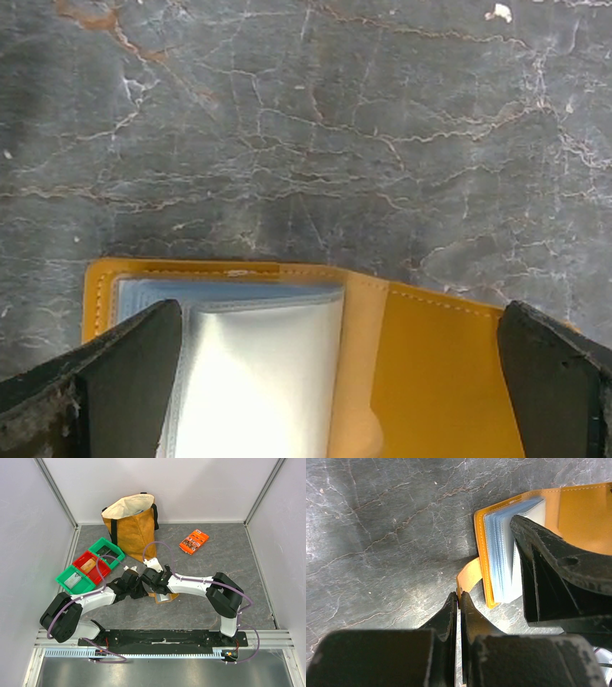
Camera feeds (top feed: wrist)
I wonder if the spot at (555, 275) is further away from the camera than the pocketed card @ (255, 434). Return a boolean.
True
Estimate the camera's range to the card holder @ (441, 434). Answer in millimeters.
~155 mm.
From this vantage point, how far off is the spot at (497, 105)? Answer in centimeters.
~20.3 cm.
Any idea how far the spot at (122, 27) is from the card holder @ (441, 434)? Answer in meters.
~0.148 m.
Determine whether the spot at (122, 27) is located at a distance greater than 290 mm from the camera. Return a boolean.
False
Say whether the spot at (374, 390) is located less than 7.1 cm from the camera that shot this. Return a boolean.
False
